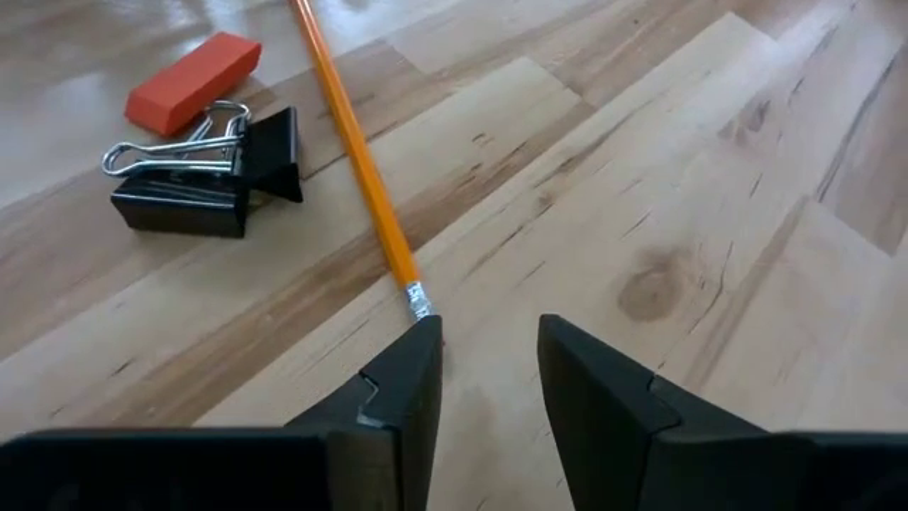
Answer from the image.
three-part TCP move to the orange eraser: Left by 103 millimeters, then up by 54 millimeters, then forward by 59 millimeters.
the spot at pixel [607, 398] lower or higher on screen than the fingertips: Lower.
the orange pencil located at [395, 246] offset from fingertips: Left by 30 millimeters, then up by 10 millimeters, then forward by 40 millimeters.
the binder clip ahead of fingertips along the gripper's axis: 32 millimeters.
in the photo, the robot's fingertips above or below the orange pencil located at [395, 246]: Below.
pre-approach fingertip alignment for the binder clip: Left by 89 millimeters, then up by 28 millimeters.
